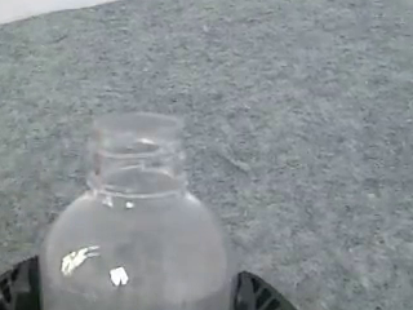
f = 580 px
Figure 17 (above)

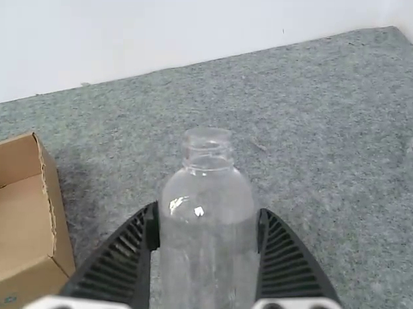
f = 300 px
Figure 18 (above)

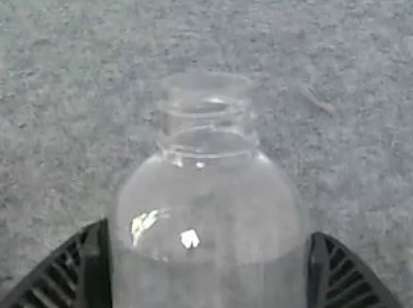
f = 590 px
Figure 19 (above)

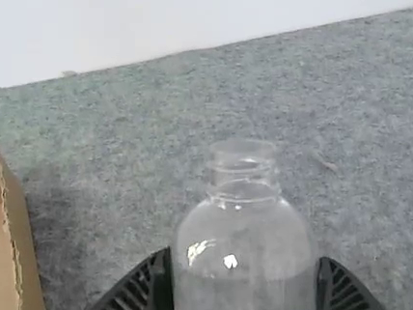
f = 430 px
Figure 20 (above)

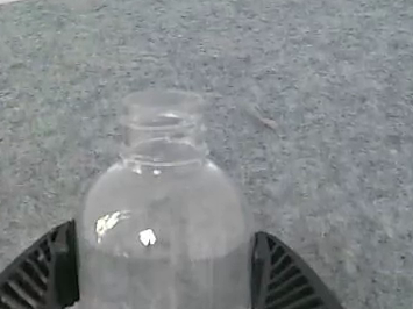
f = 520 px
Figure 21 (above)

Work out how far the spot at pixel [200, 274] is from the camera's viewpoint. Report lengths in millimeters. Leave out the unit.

127

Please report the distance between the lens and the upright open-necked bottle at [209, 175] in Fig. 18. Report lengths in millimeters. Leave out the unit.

139

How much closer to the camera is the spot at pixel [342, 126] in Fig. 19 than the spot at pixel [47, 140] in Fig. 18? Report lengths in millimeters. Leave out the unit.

53

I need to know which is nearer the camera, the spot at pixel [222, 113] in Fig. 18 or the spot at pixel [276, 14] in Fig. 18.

spot at pixel [222, 113] in Fig. 18

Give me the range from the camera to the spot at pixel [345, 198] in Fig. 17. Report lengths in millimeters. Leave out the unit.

345

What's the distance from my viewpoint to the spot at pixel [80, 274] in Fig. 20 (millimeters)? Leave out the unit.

291

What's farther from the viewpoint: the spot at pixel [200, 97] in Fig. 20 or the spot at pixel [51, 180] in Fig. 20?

spot at pixel [200, 97] in Fig. 20

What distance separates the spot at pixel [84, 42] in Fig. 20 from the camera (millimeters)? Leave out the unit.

473

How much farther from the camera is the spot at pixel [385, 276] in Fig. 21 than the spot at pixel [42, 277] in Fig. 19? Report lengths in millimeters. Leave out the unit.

159

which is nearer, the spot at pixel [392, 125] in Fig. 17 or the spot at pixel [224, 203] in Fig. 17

spot at pixel [224, 203] in Fig. 17

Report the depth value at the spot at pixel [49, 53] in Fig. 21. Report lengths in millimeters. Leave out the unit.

404

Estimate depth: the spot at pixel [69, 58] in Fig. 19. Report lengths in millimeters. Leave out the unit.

392

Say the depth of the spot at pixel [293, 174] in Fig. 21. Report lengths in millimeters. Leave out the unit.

317

